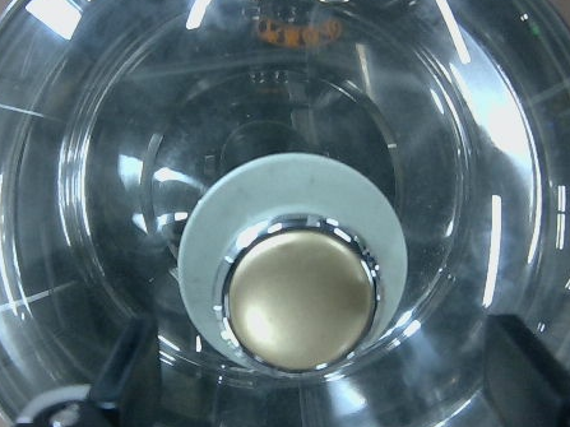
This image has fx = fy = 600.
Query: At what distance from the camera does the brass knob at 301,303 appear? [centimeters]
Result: I'd say 15.5cm.
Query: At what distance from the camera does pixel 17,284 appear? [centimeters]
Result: I'd say 22.3cm.
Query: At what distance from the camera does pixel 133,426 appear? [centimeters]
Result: I'd say 12.1cm.
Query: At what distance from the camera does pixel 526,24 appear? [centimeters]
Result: I'd say 19.7cm.
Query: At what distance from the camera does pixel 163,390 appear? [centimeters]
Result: I'd say 26.3cm.
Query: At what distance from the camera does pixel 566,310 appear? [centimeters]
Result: I'd say 22.7cm.
